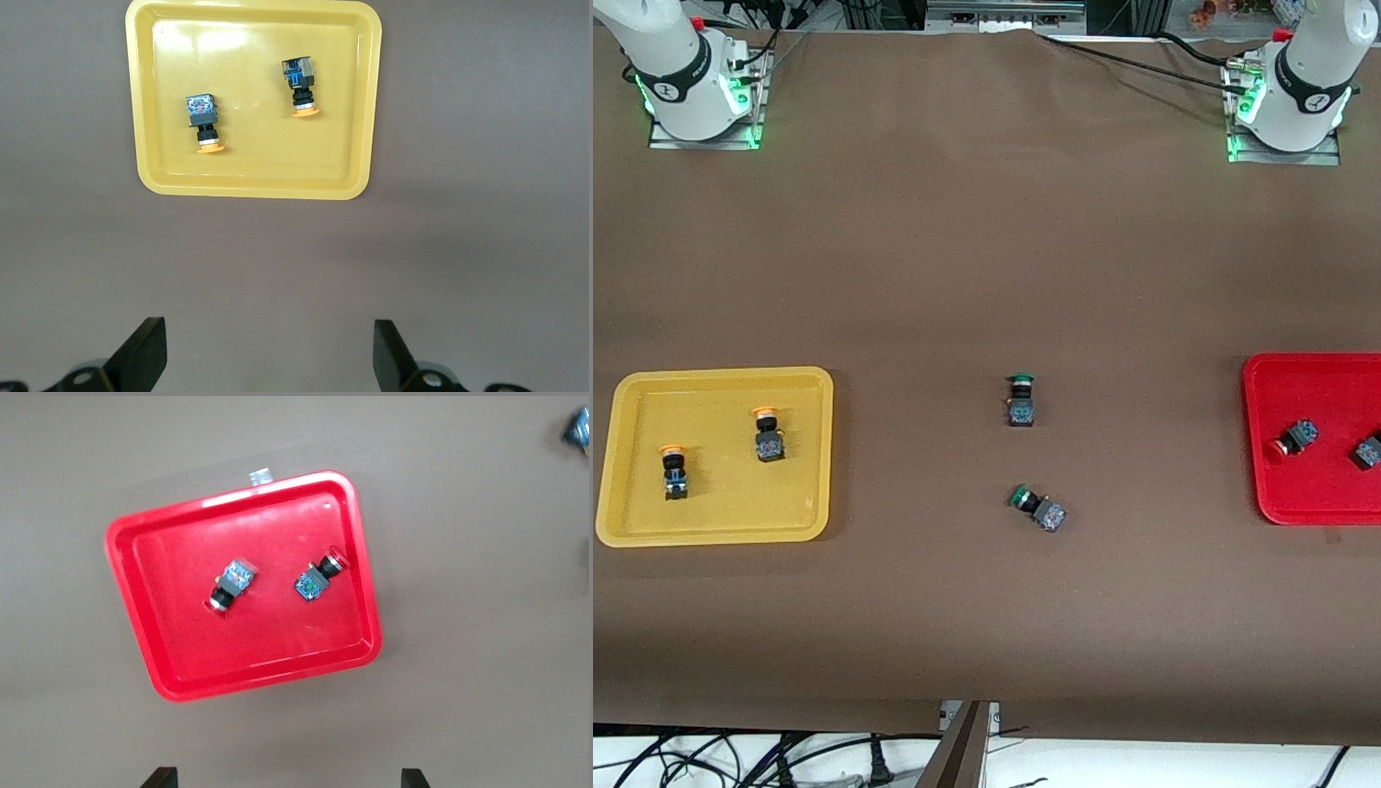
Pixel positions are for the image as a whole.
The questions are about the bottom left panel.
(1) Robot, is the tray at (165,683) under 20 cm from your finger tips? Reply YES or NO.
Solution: NO.
